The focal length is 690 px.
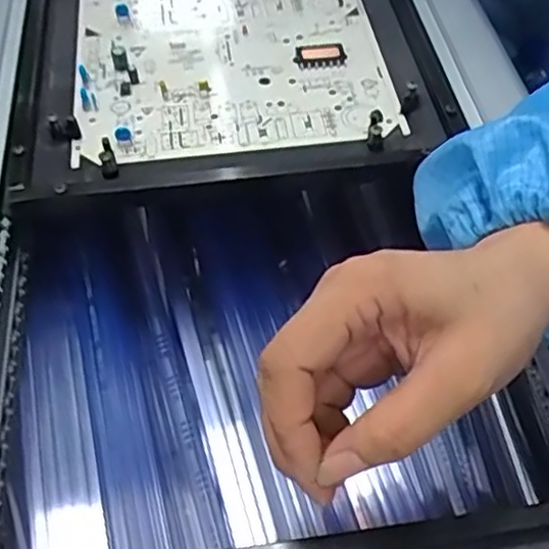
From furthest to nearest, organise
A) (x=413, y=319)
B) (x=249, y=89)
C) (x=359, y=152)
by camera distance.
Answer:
(x=249, y=89), (x=359, y=152), (x=413, y=319)

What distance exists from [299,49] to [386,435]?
327 mm

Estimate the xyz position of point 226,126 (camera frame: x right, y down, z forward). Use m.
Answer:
(-0.031, -0.095, 0.444)

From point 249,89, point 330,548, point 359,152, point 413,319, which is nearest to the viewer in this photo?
point 413,319

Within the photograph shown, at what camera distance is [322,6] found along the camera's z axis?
52.0cm

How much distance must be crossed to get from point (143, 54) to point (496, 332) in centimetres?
34.7

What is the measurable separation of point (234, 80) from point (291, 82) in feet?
0.127

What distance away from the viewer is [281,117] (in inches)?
17.63

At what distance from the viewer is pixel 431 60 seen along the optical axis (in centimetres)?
46.1

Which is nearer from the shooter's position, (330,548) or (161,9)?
(330,548)

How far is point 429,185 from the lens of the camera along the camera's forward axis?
1.088ft

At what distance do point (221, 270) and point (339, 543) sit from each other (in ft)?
0.883

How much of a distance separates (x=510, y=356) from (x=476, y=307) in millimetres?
22

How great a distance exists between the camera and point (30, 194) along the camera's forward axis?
396 mm

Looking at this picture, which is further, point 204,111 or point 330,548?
point 204,111

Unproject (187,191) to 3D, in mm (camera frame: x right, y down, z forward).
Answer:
(-51, -49, 407)

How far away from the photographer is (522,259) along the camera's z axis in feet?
0.842

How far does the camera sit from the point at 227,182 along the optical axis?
15.84 inches

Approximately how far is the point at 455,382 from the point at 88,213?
0.845 feet

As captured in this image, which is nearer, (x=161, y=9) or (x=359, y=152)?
(x=359, y=152)

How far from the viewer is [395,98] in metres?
0.451

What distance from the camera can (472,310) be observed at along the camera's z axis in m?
0.236

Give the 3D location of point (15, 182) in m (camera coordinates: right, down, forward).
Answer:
(-0.148, -0.053, 0.403)
